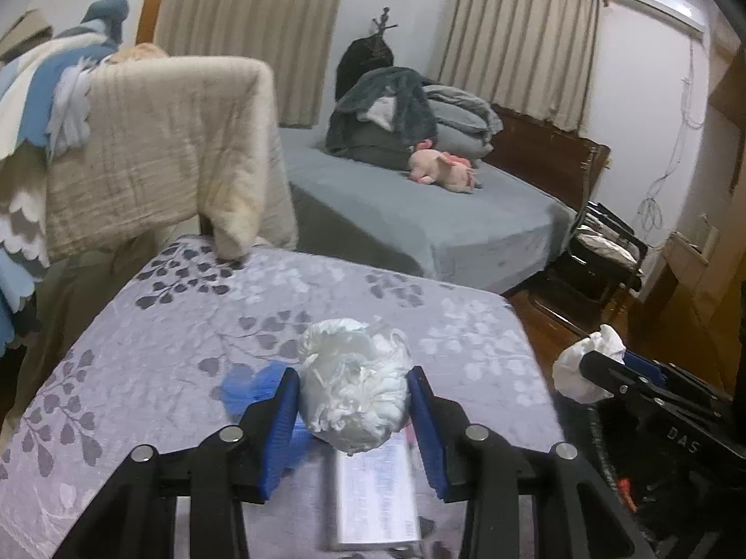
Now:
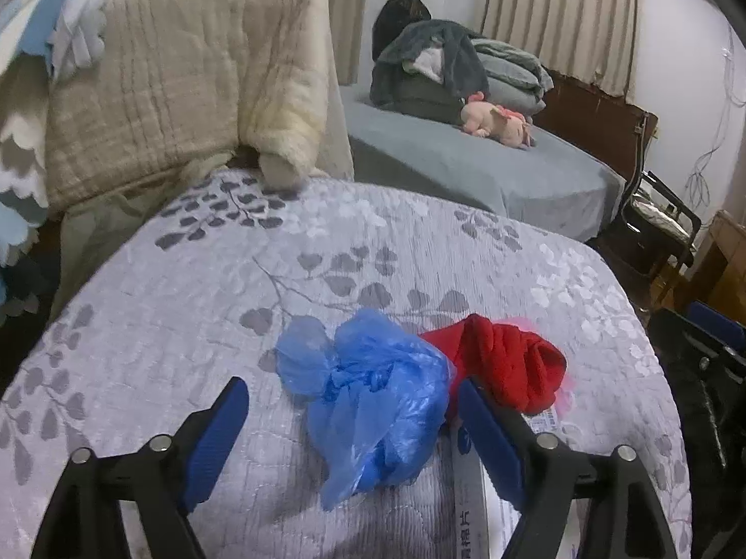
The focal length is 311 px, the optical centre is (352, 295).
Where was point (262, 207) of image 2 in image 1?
[215, 275]
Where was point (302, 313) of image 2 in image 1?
[239, 361]
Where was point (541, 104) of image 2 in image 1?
[488, 147]
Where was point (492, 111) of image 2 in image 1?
[438, 159]
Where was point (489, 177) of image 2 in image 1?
[420, 231]
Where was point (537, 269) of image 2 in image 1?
[432, 321]
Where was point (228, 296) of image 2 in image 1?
[190, 349]
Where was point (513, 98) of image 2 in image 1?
[461, 143]
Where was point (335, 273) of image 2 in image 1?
[264, 332]
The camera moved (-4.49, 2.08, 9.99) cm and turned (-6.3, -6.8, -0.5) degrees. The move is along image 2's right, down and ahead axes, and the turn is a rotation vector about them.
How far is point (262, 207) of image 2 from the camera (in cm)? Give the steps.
Match in image 1: (215, 275)
Lens distortion: too large to triangulate
Depth by eye ≈ 31.2 cm
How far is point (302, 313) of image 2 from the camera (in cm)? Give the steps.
Match in image 1: (239, 361)
Lens distortion: too large to triangulate
Depth by eye ≈ 21.2 cm
